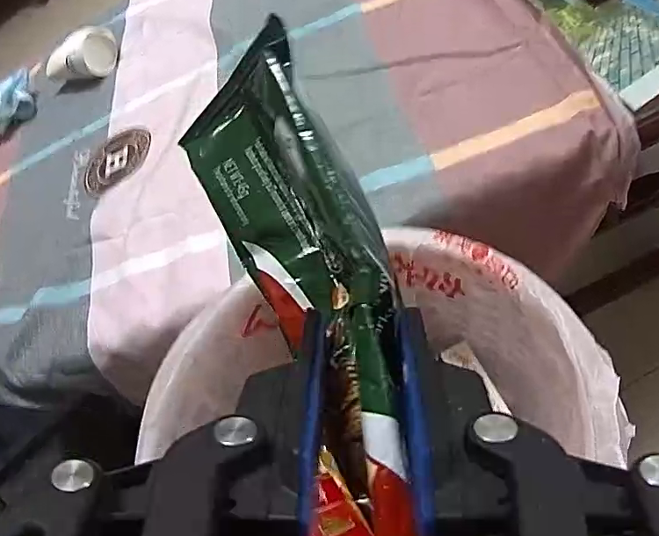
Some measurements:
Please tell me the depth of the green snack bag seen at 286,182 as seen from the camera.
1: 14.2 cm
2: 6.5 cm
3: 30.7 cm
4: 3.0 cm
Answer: 1
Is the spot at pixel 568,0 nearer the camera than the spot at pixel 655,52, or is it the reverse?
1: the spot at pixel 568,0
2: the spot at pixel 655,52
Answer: 2
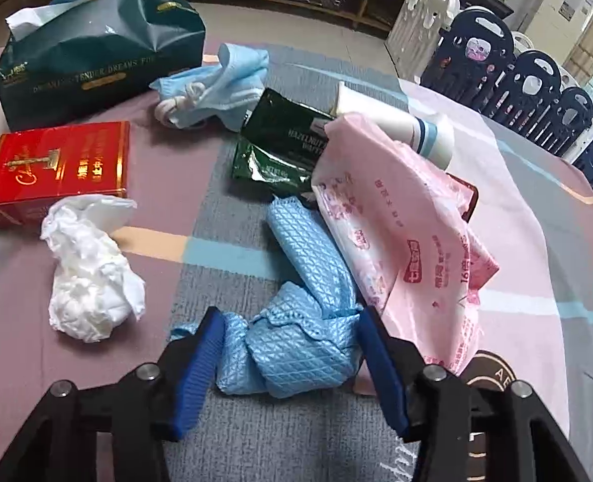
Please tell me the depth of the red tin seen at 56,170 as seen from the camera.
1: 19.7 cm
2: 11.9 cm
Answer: 2
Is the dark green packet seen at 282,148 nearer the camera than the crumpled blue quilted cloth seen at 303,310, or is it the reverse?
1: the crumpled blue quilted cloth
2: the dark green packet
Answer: 1
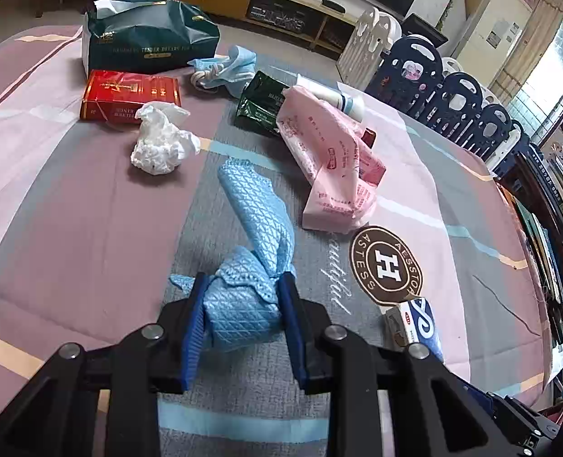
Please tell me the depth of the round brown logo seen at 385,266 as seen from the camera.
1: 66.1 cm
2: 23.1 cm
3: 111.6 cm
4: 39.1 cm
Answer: 2
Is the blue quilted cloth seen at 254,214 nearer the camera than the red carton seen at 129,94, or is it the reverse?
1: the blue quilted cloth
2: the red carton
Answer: 1
